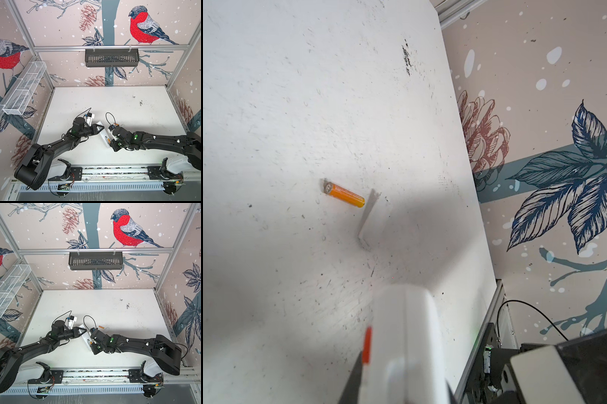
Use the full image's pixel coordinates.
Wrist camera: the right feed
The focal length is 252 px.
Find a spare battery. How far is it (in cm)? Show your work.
Pixel: (343, 195)
Edges: (322, 185), (364, 205)
Size in the image = √((364 − 322)² + (205 − 185)²) = 47 px
Real size ≈ 4.5 cm
Distance = focal length × real size / size in the image = 252 × 4.5 / 47 = 24.1 cm
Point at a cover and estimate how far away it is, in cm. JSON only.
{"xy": [377, 223], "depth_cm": 26.7}
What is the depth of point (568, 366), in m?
0.105
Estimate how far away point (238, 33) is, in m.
0.175
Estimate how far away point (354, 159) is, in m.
0.260
